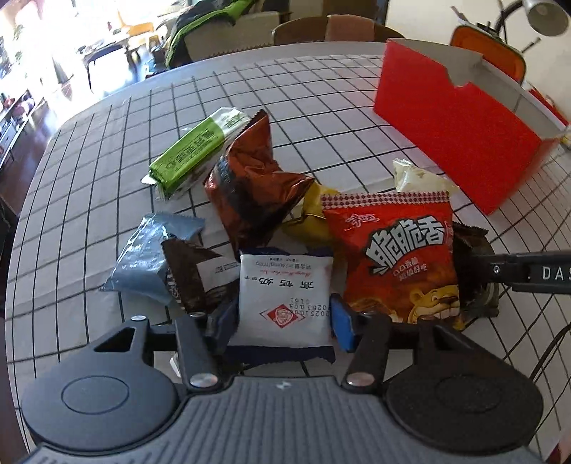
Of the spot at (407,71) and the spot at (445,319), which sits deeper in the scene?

spot at (407,71)

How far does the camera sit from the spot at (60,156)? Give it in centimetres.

29.0

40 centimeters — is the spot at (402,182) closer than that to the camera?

Yes.

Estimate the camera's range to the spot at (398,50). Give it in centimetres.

22.9

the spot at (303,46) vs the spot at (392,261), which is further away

spot at (303,46)

